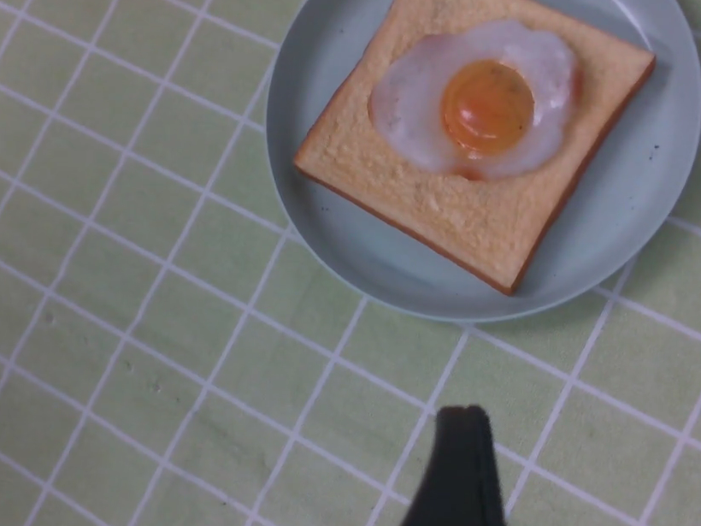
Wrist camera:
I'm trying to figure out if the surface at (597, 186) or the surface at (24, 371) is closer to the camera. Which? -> surface at (597, 186)
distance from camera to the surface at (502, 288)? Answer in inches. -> 13.0
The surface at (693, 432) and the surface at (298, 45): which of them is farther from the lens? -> surface at (298, 45)
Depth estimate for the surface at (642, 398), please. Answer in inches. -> 12.7
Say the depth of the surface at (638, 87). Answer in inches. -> 13.3
